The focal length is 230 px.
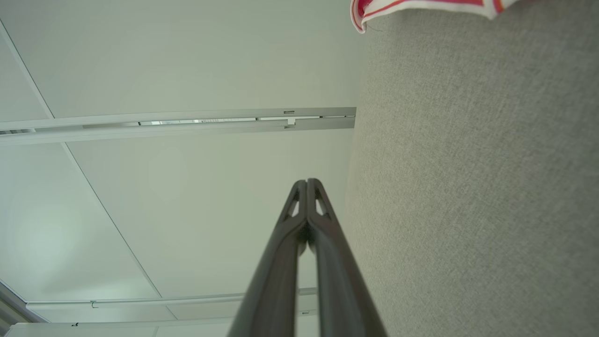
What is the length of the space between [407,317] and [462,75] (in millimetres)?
249

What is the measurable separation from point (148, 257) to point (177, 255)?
0.119 m

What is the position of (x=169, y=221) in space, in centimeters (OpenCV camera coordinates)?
(-49.7, 20.4, 88.2)

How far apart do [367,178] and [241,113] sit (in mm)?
499

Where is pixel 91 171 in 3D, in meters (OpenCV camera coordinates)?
(-0.685, 0.010, 0.743)

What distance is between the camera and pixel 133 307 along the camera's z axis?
1125 millimetres

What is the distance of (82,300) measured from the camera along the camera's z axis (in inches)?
41.52

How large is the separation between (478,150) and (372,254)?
0.240 meters

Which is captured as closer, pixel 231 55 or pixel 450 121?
pixel 450 121

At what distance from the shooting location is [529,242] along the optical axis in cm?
12.2

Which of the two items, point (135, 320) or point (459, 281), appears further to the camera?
point (135, 320)

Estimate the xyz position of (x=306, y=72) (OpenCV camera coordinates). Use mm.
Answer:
(21, -285, 688)

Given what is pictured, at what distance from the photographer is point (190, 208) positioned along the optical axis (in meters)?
0.866

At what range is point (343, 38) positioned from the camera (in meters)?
0.650

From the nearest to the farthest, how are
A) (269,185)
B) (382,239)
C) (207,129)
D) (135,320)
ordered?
(382,239) → (207,129) → (269,185) → (135,320)

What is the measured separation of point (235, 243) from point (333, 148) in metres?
0.580

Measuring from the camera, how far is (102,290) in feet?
3.395

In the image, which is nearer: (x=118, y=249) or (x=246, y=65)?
(x=246, y=65)

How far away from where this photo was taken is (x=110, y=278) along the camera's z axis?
100.1 cm

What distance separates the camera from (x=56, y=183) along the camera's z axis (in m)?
0.742

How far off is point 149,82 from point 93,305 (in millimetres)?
1162

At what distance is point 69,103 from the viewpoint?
0.637 metres

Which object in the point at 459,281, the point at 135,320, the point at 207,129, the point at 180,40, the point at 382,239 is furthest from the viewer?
the point at 135,320
